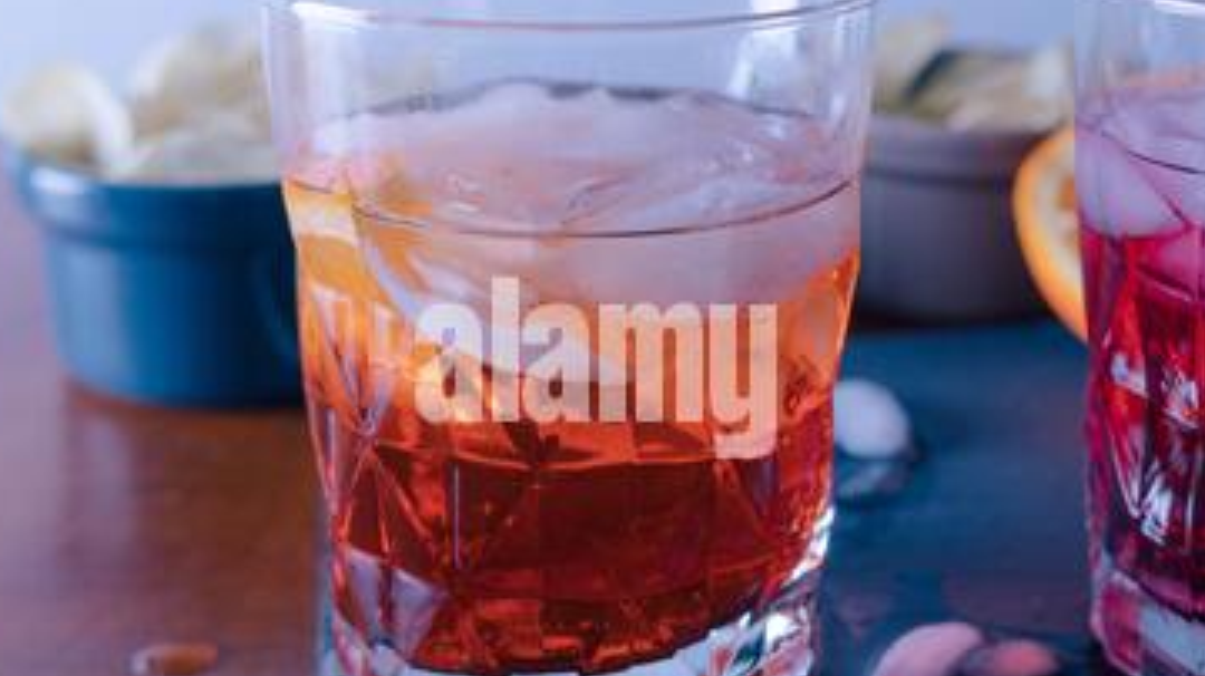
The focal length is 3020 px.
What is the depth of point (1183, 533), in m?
0.45
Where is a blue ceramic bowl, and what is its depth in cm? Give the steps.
Pixel: (169, 286)
Opposite edges: (11, 175), (299, 379)
Apparent span = sqrt((299 - 11)^2 + (379 - 175)^2) = 353 px
Physical span ≈ 6.7 cm
Depth = focal length * physical span / apparent span = 3020 * 6.7 / 353 = 57.3 cm
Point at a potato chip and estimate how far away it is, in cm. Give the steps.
Pixel: (68, 118)
Opposite edges: (5, 98), (132, 135)
Apparent span = sqrt((132 - 5)^2 + (135 - 98)^2) = 132 px
Physical span ≈ 2.6 cm
Depth = focal length * physical span / apparent span = 3020 * 2.6 / 132 = 59.5 cm
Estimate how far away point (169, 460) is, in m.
0.55
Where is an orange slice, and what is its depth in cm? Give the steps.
Pixel: (1052, 225)
Opposite edges: (1046, 138), (1072, 332)
Apparent span = sqrt((1072 - 1046)^2 + (332 - 138)^2) = 196 px
Physical span ≈ 3.7 cm
Depth = focal length * physical span / apparent span = 3020 * 3.7 / 196 = 57.0 cm
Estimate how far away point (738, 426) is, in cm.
43.5
